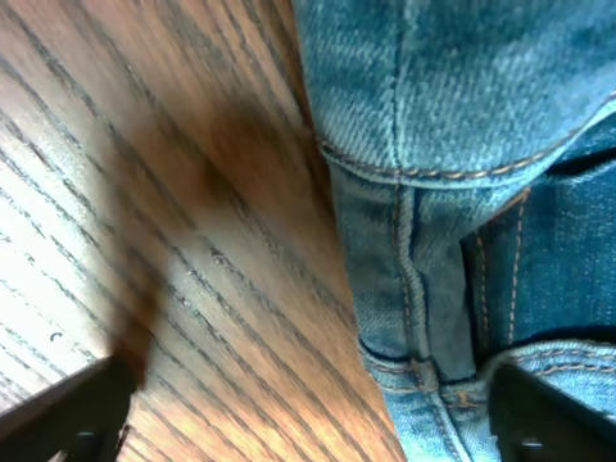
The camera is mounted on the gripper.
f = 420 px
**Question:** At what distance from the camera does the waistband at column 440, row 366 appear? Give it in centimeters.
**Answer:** Roughly 8.7 cm.

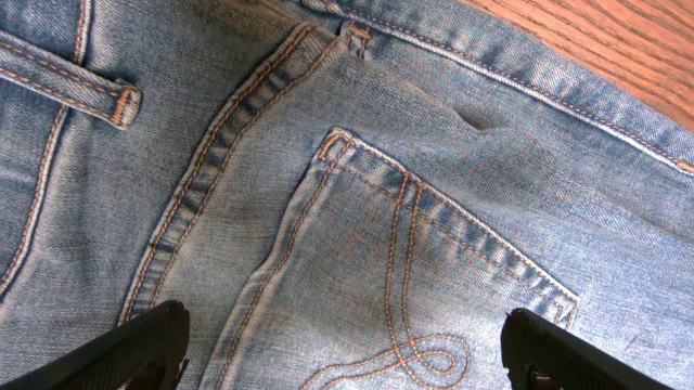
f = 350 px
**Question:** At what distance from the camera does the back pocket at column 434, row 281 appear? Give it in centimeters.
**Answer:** Roughly 13.4 cm.

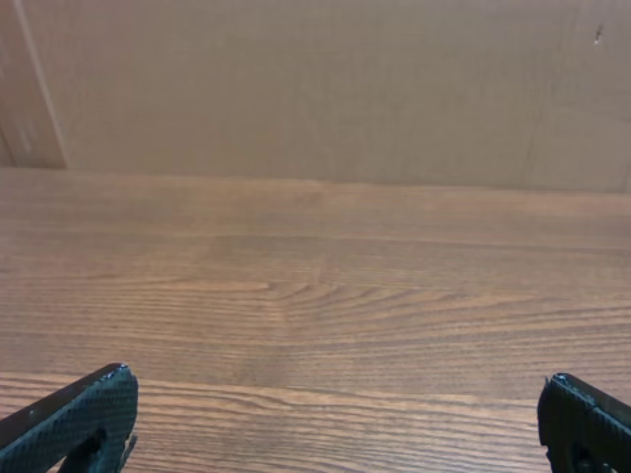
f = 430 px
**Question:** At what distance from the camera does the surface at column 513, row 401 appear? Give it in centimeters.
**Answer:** Roughly 28.5 cm.

